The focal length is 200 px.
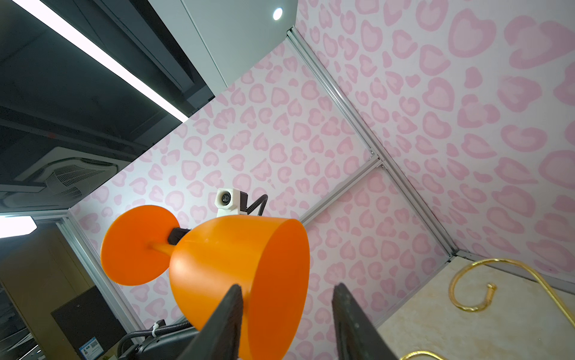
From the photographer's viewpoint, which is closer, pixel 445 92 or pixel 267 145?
pixel 445 92

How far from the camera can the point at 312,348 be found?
2.342 feet

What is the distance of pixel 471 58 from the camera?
35.5 cm

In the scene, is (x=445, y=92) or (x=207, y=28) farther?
(x=207, y=28)

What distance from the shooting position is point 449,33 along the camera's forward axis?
36.1 centimetres

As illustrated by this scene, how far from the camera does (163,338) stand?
14.35 inches

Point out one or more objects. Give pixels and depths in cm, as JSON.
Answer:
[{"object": "bowl", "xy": [223, 258], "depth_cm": 11.5}]

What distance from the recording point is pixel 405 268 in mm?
732

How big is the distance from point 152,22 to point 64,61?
89.8 cm

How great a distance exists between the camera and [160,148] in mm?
759

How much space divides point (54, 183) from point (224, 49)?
219.5 centimetres

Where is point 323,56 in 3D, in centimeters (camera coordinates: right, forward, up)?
(13.4, 70.9, 41.1)

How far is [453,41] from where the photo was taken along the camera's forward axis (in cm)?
36.4

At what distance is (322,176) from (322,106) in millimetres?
247

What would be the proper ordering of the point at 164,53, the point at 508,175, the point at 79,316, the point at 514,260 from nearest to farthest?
the point at 508,175 < the point at 514,260 < the point at 79,316 < the point at 164,53

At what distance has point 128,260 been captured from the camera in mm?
196

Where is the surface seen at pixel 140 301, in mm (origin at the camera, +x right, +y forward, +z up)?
(-512, 708, -397)

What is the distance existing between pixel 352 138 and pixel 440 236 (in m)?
0.452
